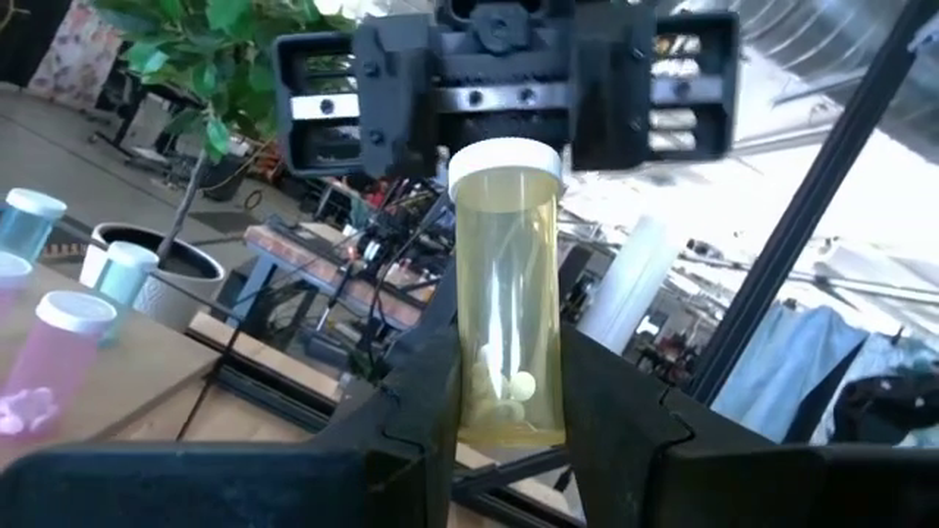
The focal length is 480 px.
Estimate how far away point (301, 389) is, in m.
0.658
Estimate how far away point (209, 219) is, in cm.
437.7
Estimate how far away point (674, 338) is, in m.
4.216
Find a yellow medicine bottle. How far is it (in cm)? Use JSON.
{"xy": [506, 294], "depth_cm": 9.7}
